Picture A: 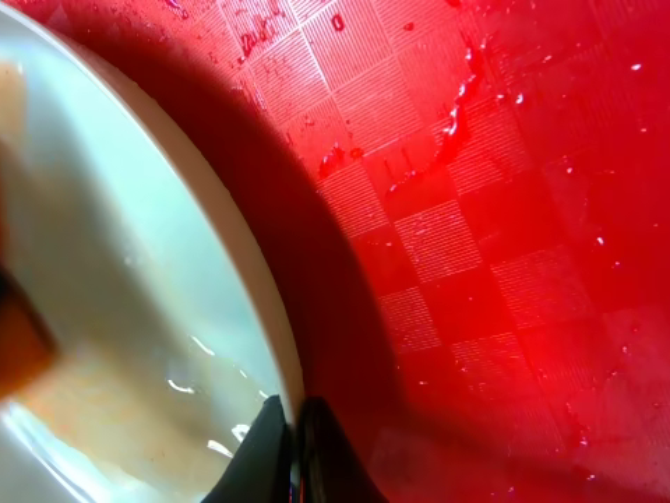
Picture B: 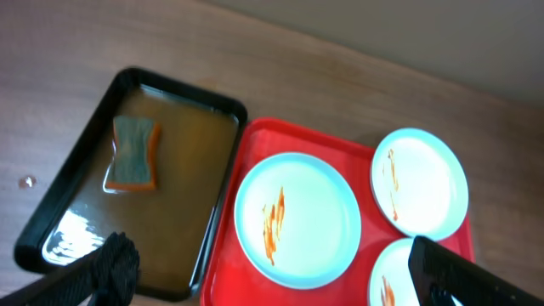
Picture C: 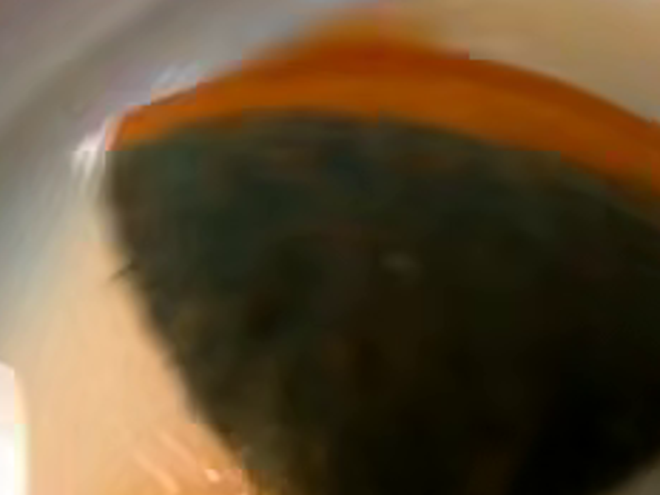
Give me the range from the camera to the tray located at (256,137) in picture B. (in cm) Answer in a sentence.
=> The estimated depth of the tray located at (256,137) in picture B from the camera is 43.1 centimetres.
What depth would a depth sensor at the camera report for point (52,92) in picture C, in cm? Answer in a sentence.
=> Point (52,92) in picture C lies at roughly 8.3 centimetres from the camera.
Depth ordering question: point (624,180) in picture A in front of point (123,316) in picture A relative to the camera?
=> yes
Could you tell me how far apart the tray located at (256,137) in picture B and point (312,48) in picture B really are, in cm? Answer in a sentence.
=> The direct distance between the tray located at (256,137) in picture B and point (312,48) in picture B works out to 24.3 centimetres.
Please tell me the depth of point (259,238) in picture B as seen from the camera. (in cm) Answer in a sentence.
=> The range from the camera to point (259,238) in picture B is 37.1 centimetres.
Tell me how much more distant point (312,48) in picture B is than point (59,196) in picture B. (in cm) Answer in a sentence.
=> Point (312,48) in picture B is more remote from the camera than point (59,196) in picture B by 23.4 centimetres.
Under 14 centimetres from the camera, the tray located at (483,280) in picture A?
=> yes
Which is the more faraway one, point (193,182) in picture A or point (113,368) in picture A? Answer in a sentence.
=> Of point (193,182) in picture A and point (113,368) in picture A, the more remote from the camera is point (113,368) in picture A.
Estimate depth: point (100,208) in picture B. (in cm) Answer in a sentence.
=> In camera coordinates, point (100,208) in picture B has a depth of 33.3 centimetres.
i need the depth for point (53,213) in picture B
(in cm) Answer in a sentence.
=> From where the picture was taken, point (53,213) in picture B is about 31.4 centimetres away.
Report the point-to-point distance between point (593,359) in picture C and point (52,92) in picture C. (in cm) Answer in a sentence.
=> Measured point to point, point (593,359) in picture C and point (52,92) in picture C are 5.8 centimetres apart.
